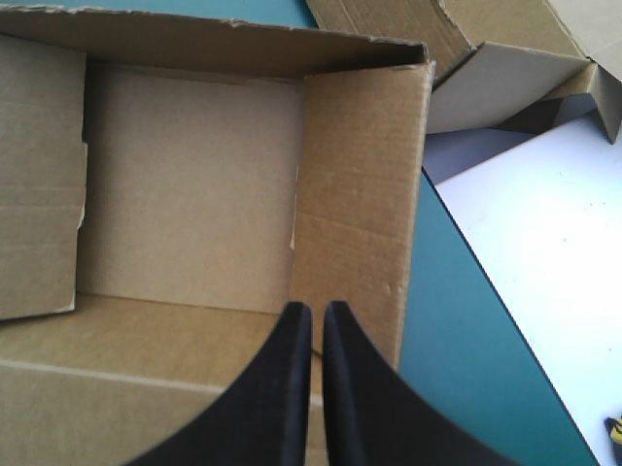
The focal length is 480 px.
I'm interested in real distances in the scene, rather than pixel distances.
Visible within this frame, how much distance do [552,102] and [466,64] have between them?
24.9cm

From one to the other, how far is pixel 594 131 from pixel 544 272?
15.7 cm

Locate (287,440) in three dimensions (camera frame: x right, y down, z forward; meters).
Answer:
(-0.003, 0.031, 0.066)

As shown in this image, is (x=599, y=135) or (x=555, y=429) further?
(x=599, y=135)

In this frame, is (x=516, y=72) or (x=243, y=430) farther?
(x=516, y=72)

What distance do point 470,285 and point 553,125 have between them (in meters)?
0.285

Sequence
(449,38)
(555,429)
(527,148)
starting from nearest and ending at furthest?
(449,38) → (555,429) → (527,148)

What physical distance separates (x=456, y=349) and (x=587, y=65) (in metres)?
0.270

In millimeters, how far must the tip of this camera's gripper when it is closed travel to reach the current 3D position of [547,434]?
304

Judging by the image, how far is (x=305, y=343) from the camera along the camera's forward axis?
99 millimetres

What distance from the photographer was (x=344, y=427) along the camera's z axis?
7.2 cm

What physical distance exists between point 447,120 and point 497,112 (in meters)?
0.060

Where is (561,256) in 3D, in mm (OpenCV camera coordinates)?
(244, 45, 470)

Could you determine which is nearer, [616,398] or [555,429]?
[555,429]

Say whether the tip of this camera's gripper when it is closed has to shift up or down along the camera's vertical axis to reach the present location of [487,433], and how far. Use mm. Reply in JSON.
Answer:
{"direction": "down", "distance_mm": 126}

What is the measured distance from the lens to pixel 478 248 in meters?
0.475

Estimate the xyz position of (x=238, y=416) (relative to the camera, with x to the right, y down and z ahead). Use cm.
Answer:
(-1.1, 3.0, 7.2)

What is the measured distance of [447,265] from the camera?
36.9cm

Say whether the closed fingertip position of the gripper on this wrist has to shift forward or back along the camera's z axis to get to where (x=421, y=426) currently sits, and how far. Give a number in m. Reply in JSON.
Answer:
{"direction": "back", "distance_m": 0.053}

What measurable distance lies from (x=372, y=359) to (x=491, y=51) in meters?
0.264

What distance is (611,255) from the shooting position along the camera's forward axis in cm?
47.0

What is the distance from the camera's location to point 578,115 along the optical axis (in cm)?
50.8

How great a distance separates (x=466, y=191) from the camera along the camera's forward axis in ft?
1.593

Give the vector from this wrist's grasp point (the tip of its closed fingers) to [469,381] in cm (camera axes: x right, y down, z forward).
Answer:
(11.5, 9.2, 23.0)

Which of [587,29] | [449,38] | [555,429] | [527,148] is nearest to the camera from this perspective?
[449,38]

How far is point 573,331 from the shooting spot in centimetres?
45.5

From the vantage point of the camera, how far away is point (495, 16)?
47.6 centimetres
